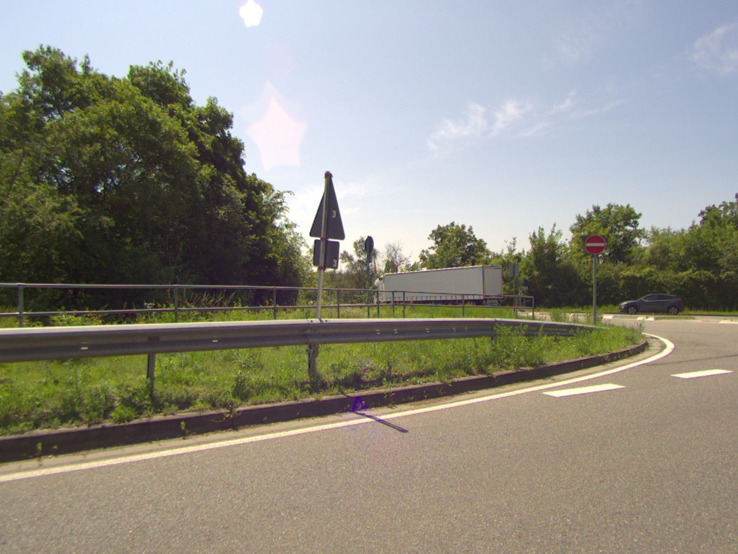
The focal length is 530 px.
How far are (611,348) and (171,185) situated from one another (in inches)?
683

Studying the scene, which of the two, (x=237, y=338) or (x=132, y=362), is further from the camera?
(x=132, y=362)

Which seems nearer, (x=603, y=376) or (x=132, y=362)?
(x=132, y=362)

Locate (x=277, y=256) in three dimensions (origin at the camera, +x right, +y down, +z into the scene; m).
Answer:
(-4.71, -1.02, 26.89)

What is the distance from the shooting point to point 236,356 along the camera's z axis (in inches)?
271

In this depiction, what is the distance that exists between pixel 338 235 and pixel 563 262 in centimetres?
4586

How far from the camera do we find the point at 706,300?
43.7 m

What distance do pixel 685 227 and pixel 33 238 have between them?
155ft

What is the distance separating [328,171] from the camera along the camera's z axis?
6.52m

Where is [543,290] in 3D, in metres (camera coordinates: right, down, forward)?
(16.17, 1.25, 50.27)

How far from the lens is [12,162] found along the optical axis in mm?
16616

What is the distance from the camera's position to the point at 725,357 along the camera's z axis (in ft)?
34.5

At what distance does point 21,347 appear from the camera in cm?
469

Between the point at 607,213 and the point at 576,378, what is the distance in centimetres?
5170

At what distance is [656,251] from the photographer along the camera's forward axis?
48.3m

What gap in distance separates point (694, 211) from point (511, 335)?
171 feet

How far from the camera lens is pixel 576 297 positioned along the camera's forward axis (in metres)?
47.9

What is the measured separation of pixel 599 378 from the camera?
7917 millimetres

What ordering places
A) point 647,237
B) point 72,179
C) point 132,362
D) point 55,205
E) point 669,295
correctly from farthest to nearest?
1. point 647,237
2. point 669,295
3. point 72,179
4. point 55,205
5. point 132,362

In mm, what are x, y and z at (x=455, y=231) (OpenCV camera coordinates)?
(10193, -5194, 63118)

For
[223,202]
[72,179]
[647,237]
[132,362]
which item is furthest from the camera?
[647,237]

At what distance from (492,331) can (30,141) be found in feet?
59.1

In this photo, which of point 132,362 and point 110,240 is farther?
point 110,240
